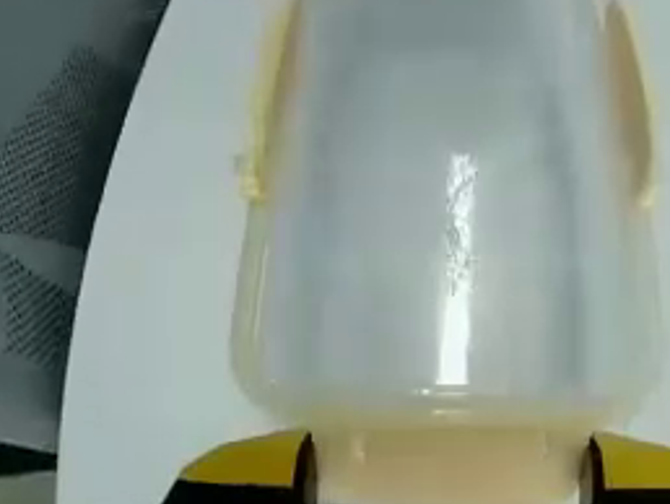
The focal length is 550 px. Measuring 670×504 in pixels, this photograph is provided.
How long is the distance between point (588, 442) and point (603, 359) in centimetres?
9.3

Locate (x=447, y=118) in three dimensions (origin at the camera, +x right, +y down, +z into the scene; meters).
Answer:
(0.045, -0.054, 0.213)

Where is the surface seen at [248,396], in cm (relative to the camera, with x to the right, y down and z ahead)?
(-3.5, 5.7, 20.9)

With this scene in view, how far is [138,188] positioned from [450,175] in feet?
0.480

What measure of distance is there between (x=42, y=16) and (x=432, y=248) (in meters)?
0.240

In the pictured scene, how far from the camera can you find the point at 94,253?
243 millimetres

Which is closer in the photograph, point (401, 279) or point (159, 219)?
point (401, 279)

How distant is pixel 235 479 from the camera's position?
92 mm

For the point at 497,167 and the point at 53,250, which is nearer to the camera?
the point at 497,167

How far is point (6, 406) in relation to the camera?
8.27 inches

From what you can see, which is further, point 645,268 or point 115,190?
point 115,190

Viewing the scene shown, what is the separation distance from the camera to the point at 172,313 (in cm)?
22.8

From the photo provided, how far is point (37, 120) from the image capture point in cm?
25.4

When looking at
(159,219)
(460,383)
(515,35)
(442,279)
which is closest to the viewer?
(460,383)

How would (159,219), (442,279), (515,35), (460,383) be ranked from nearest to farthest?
1. (460,383)
2. (442,279)
3. (515,35)
4. (159,219)

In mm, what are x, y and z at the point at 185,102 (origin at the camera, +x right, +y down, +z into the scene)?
(-77, -72, 263)

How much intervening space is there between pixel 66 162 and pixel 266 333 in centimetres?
15.0

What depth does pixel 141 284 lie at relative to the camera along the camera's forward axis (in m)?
0.234

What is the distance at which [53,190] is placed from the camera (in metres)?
0.260

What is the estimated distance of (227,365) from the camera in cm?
21.7

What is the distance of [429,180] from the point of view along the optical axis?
0.209 m

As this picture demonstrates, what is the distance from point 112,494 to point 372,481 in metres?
0.146

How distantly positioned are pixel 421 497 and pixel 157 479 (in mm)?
135
